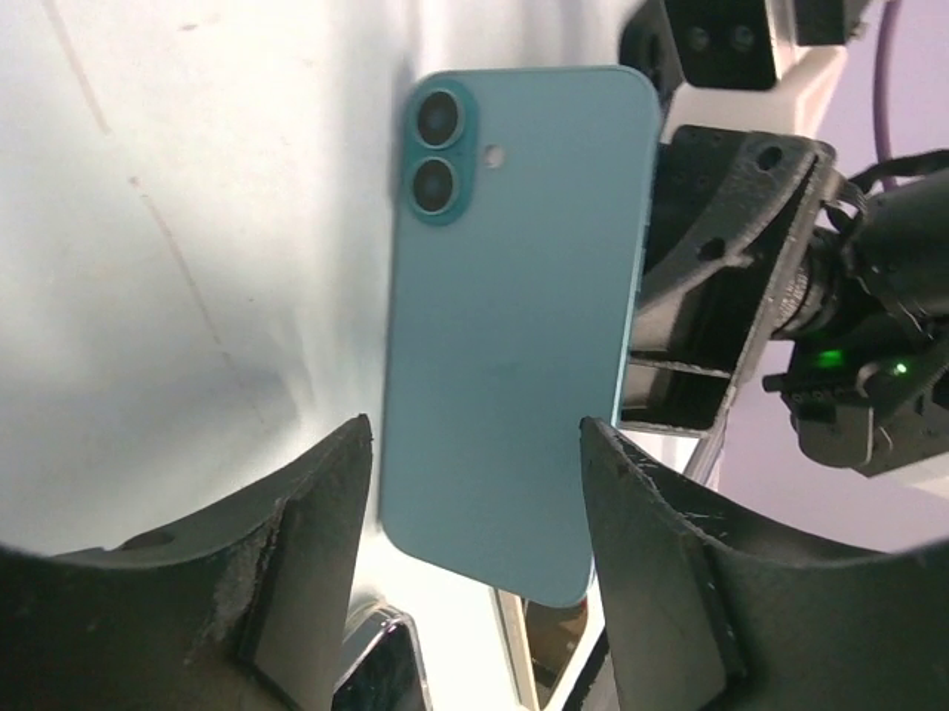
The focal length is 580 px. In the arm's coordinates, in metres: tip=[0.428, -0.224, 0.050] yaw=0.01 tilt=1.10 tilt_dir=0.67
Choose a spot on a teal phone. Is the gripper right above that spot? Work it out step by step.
Teal phone: at (522, 208)
Spot straight below the gripper: (356, 398)
Error right in the image ≈ 0.027 m
Error up in the image ≈ 0.055 m
Image right, in the arm's axes = (cos(yaw), sin(yaw)) = (cos(0.01), sin(0.01)) = (1.000, 0.010)
Image up, in the arm's axes = (-sin(yaw), cos(yaw)) = (-0.010, 1.000)
Move = error right * image right + error up * image up = 0.027 * (1.000, 0.010) + 0.055 * (-0.010, 1.000) = (0.026, 0.055) m
New position = tip + move = (0.428, -0.224) + (0.026, 0.055) = (0.454, -0.169) m
Distance to move = sqrt(0.026^2 + 0.055^2) = 0.061 m
Lined up (within 0.02 m)? 0.061 >= 0.02, so no
